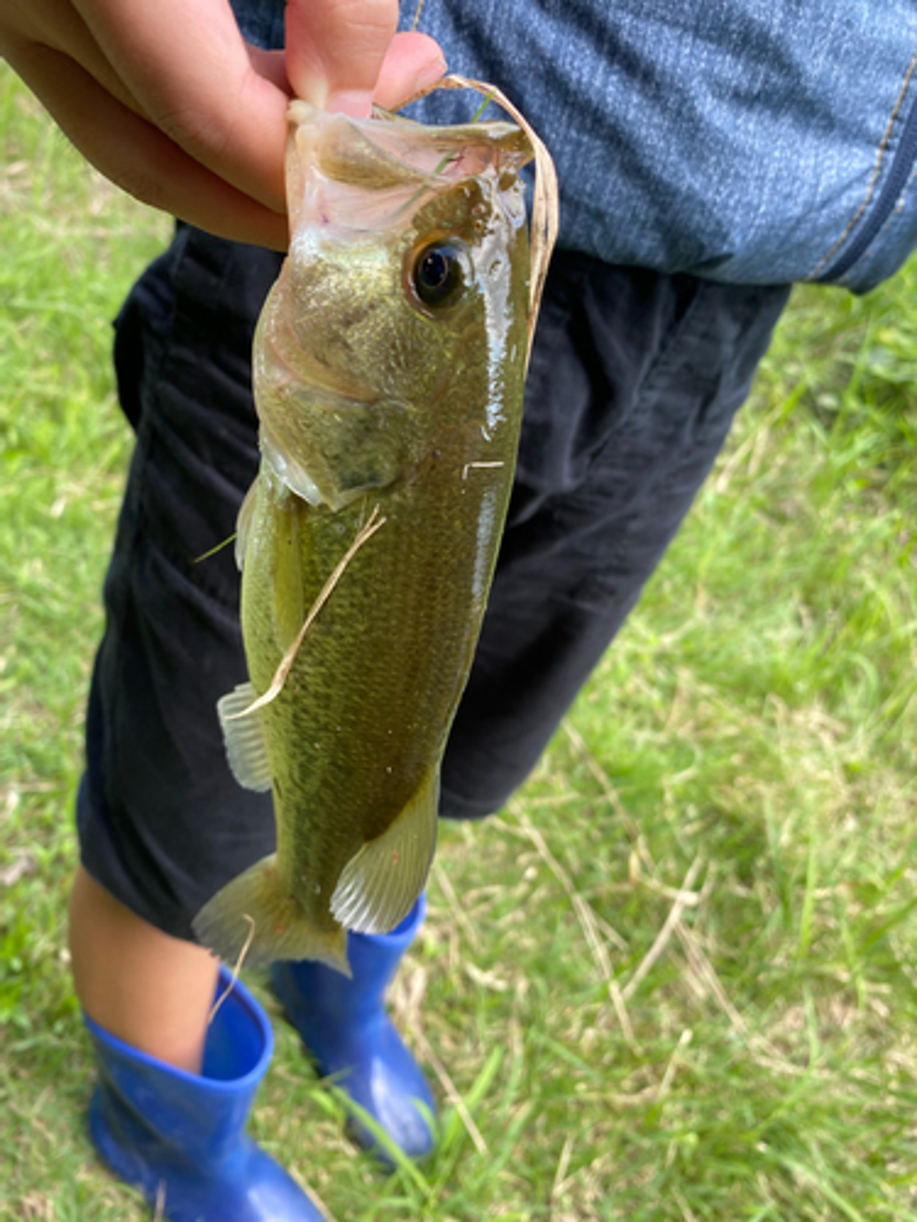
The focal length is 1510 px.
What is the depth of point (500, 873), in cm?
121.5
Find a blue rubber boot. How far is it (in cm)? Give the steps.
Location: (363, 1035)
Endpoints: (350, 934), (409, 1157)
Size in pixels = √((409 − 350)² + (1157 − 934)²) = 231 px
Actual size ≈ 15.9 cm
Depth = focal length × actual size / size in pixels = 1510 × 15.9 / 231 = 103.9 cm
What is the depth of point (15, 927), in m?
0.994
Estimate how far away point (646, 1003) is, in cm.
116.3
